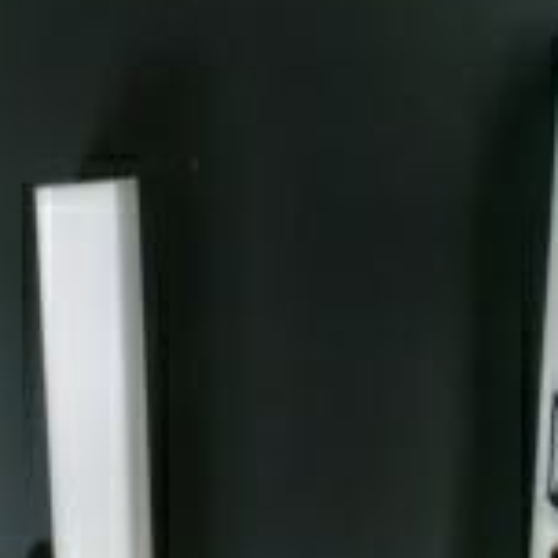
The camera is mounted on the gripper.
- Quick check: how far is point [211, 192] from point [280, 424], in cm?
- approximately 4.7 cm
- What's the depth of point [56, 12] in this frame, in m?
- approximately 0.173 m
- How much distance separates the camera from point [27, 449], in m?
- approximately 0.181 m
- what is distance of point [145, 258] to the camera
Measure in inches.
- approximately 7.1 in
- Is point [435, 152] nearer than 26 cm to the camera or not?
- yes
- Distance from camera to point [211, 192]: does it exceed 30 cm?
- no
